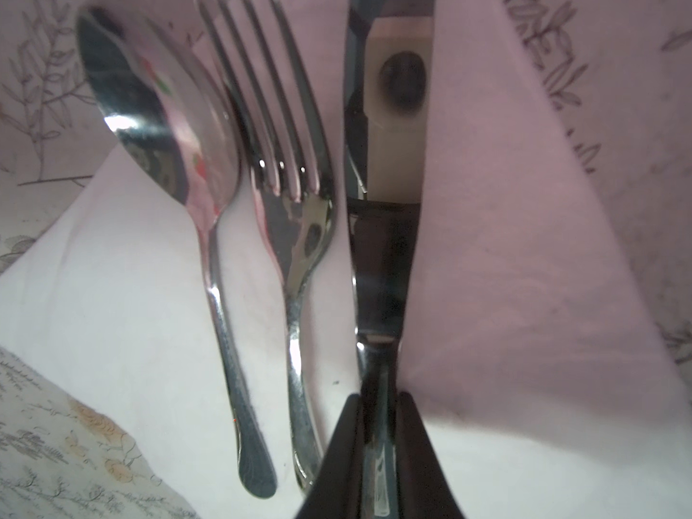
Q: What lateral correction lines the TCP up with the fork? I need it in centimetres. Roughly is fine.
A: left by 2 cm
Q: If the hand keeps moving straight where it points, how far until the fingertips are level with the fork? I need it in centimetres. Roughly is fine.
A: 2 cm
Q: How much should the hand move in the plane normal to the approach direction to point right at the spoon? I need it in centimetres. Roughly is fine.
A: left by 4 cm; up by 8 cm
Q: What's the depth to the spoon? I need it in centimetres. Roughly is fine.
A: 6 cm
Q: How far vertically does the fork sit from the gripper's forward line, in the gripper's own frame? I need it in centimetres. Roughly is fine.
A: up by 6 cm
